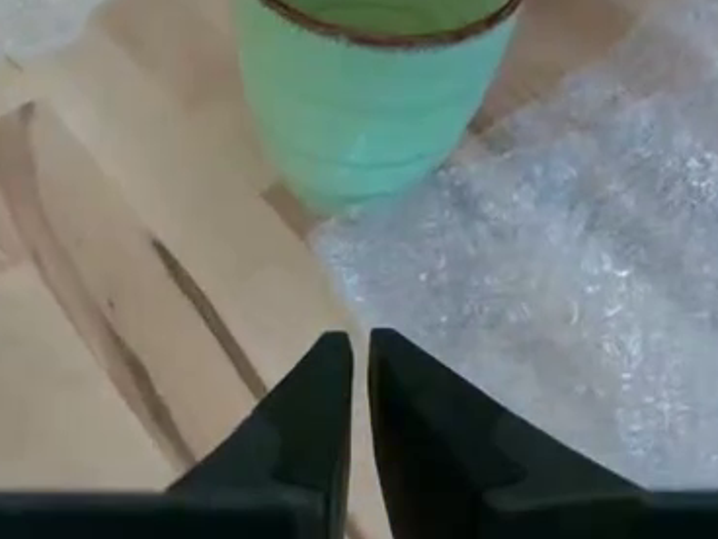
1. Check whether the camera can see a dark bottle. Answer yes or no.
No.
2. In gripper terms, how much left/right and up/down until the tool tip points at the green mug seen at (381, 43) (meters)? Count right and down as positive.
(+0.007, -0.049)
